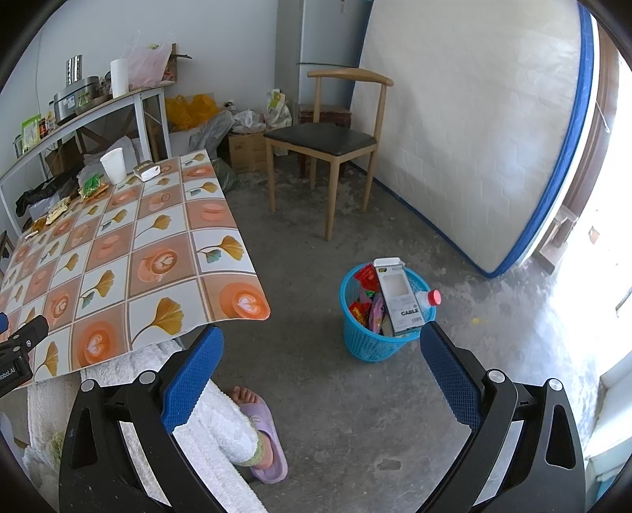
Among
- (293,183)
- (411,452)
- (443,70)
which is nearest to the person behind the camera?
(411,452)

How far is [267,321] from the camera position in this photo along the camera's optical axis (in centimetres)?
75.1

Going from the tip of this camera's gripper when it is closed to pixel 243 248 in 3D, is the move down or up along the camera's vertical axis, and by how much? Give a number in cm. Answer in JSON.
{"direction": "up", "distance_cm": 5.2}

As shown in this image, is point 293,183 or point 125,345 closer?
point 125,345

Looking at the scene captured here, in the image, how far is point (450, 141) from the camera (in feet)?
3.056

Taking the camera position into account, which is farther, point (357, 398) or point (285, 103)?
point (285, 103)

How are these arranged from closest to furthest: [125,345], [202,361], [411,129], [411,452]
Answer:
[202,361], [125,345], [411,452], [411,129]

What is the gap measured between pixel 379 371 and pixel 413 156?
1069mm

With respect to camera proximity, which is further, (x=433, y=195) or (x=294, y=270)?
(x=433, y=195)

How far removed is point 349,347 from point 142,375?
25.76 inches

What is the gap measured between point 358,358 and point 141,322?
611 mm

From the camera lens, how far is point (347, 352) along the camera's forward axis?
691mm

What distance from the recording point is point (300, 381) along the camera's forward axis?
0.618 metres

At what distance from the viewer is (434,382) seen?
619 mm

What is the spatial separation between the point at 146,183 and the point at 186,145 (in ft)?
4.059

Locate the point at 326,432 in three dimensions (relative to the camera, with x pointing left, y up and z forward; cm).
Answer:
(-1.2, -45.0, 51.7)

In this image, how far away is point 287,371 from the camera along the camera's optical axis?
2.090 feet

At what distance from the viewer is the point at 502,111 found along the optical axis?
0.645m

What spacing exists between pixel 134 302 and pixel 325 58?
6.131ft

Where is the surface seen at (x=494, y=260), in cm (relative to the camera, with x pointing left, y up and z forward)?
(-78.1, -0.5, 90.0)

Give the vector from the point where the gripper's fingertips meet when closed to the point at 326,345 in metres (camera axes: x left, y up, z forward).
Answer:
(-0.014, -0.224, 0.578)

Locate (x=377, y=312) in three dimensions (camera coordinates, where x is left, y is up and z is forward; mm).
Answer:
(-133, -126, 556)

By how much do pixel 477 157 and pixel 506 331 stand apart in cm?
74.7

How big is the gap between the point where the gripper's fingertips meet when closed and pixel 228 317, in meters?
0.136

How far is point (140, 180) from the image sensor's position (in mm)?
458

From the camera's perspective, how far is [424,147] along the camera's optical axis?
1.077 m

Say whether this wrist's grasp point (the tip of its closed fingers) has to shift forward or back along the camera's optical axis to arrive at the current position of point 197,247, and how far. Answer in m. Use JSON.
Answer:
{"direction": "forward", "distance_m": 0.161}
